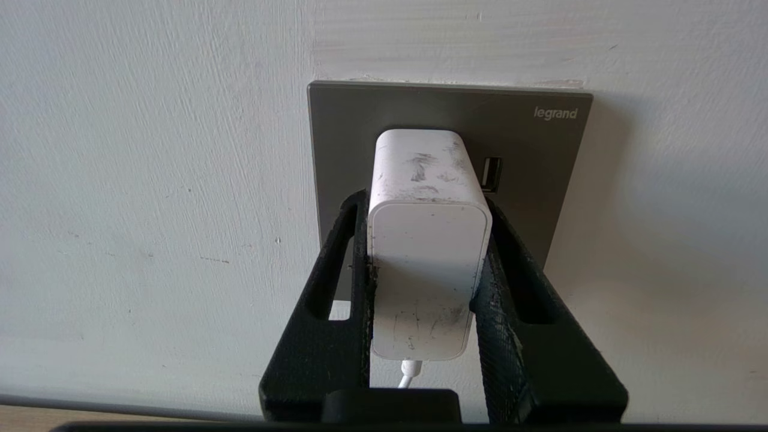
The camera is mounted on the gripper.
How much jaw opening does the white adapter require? Approx. 2.9 cm.
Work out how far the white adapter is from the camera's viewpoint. Approx. 9.1 cm.
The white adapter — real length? Approx. 7.1 cm.
